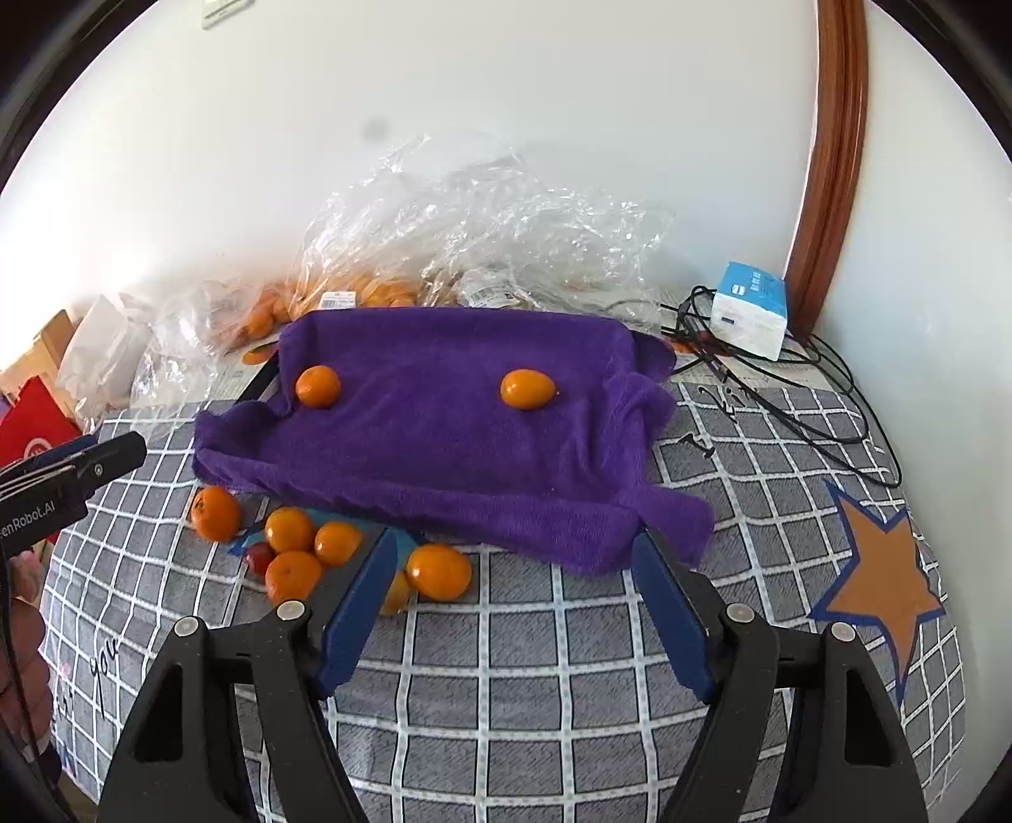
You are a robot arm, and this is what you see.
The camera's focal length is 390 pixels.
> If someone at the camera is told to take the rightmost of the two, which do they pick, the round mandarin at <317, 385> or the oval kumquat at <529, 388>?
the oval kumquat
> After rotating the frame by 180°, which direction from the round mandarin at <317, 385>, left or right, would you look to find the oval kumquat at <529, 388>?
left
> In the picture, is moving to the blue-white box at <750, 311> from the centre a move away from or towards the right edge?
towards
